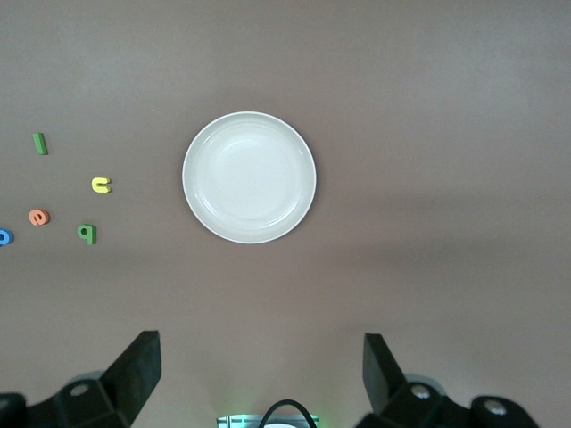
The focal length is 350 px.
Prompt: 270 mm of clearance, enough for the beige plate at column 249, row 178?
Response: yes

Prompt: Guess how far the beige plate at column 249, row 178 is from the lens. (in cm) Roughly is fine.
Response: 53 cm

